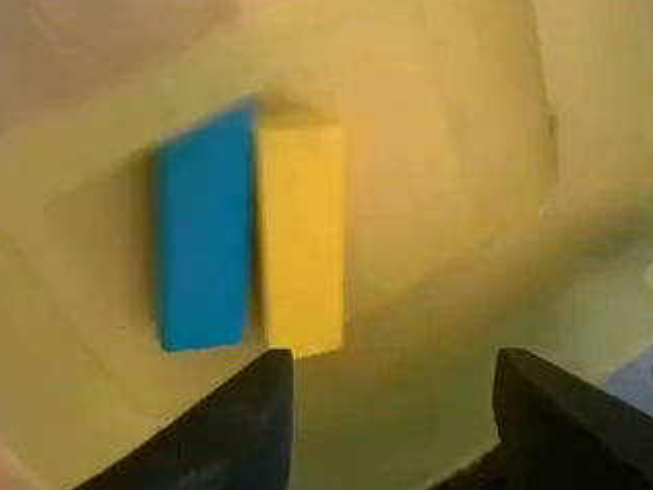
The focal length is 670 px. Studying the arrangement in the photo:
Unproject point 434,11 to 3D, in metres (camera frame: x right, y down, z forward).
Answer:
(0.032, -0.067, 0.197)

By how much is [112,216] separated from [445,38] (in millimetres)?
110

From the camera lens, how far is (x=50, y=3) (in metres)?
0.158

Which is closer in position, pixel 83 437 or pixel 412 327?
pixel 83 437

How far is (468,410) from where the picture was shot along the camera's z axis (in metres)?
0.235

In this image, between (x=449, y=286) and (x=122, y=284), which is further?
(x=449, y=286)

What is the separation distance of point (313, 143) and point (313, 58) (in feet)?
0.087

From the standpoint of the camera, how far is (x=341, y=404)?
235 millimetres

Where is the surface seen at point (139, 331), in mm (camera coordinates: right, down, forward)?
(-57, 27, 206)

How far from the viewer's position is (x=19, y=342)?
0.631 ft

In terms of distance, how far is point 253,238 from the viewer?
18.9 centimetres

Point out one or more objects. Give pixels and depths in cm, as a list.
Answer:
- yellow tray [509, 226]: 24.3 cm

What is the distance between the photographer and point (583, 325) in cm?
22.8

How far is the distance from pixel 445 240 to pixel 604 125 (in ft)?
0.209

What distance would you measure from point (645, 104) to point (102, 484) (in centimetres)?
18.4

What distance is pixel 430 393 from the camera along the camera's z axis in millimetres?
236

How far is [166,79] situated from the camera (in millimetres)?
176

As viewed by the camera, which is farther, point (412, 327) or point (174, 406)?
point (412, 327)
